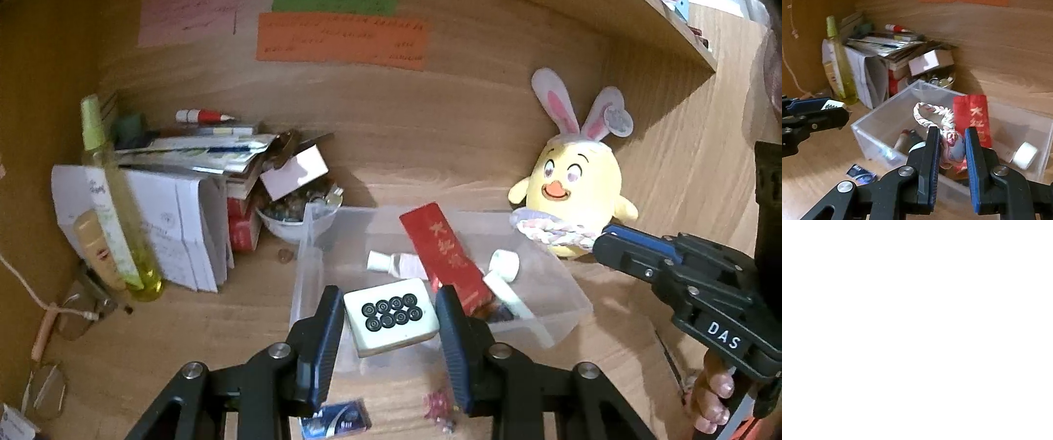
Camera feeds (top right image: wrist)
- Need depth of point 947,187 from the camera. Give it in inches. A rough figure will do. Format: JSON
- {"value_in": 8}
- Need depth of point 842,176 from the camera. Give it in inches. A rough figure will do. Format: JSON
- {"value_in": 12}
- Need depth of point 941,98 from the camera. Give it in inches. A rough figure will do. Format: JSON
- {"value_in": 14}
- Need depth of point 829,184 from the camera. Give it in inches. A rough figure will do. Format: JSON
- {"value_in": 12}
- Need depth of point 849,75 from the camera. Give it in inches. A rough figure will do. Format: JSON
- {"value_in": 18}
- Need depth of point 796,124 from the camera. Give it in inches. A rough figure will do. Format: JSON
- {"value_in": 6}
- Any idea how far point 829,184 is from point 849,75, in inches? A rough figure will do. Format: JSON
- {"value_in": 10}
